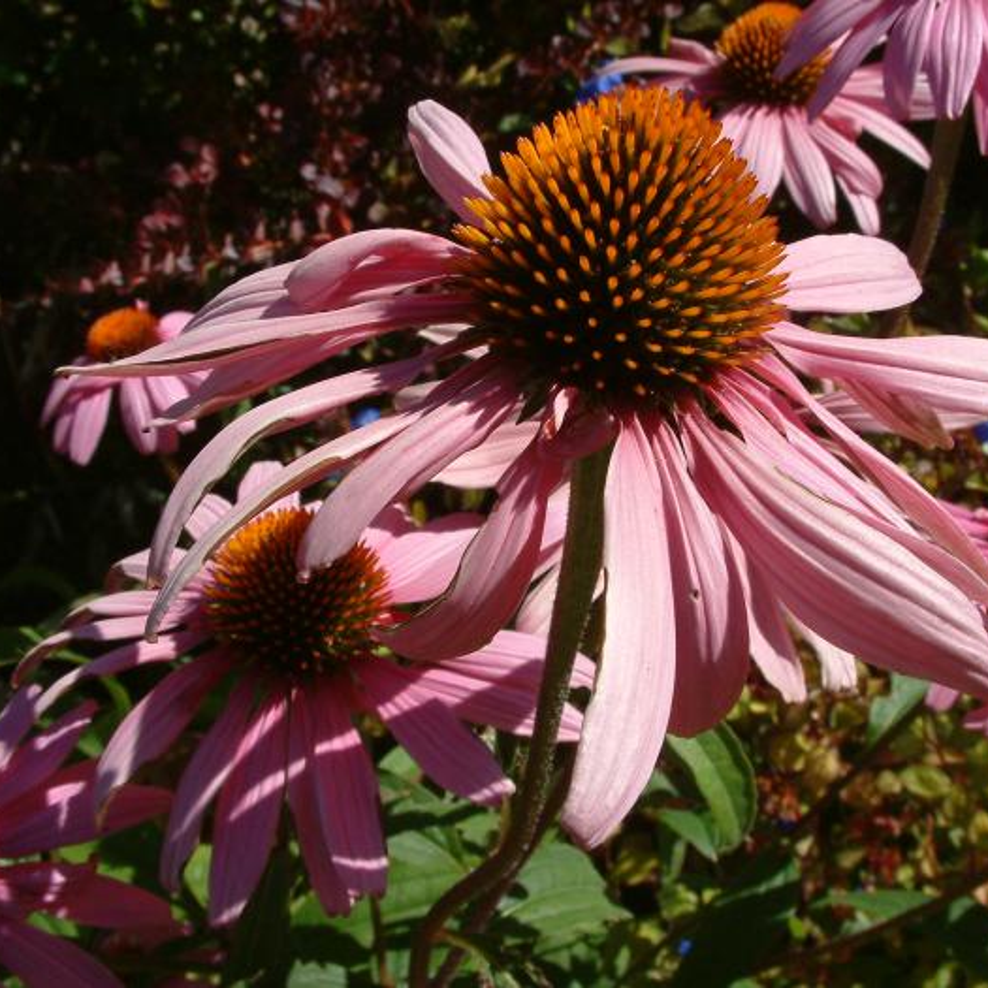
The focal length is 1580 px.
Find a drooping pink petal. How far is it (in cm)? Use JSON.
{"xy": [625, 648], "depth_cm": 14.4}
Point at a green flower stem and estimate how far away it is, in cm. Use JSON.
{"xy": [546, 714], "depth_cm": 16.6}
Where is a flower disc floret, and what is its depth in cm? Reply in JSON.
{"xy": [625, 251], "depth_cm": 17.1}
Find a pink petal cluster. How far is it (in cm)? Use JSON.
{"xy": [663, 482], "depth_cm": 16.0}
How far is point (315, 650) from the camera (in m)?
0.208
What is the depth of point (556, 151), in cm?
17.5
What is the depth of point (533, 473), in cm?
15.9
